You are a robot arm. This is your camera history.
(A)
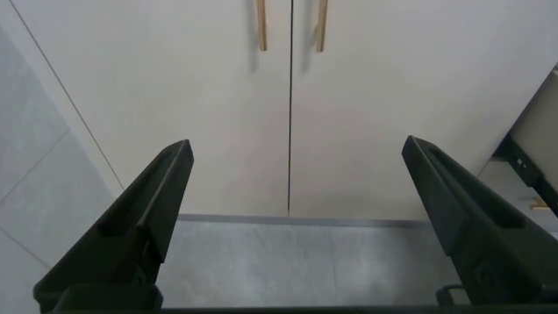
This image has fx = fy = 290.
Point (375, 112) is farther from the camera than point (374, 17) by 107 mm.
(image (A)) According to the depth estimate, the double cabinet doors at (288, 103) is 485 mm from the camera.
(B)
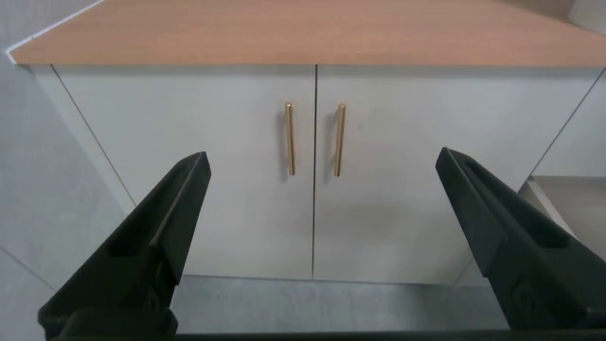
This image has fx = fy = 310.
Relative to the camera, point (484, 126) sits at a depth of 485 mm.
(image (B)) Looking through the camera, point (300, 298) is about 934 mm away.
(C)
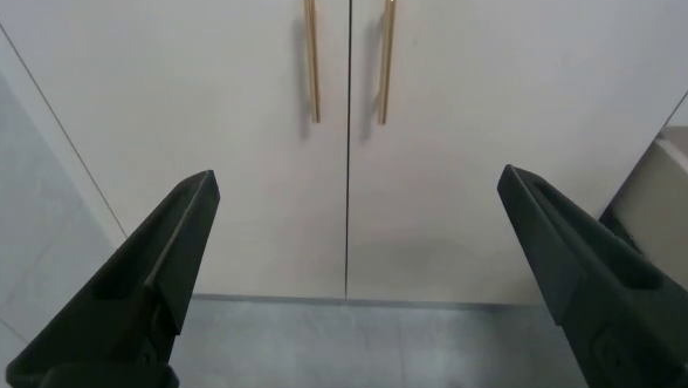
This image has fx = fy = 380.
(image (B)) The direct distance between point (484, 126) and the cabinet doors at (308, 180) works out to 307 mm.
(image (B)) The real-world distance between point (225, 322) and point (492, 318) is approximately 785 mm.
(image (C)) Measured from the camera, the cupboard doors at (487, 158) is 525 mm away.
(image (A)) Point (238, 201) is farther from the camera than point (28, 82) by 208 mm.
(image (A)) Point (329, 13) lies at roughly 386 mm from the camera.
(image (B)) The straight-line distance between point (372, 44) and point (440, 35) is 120 mm.
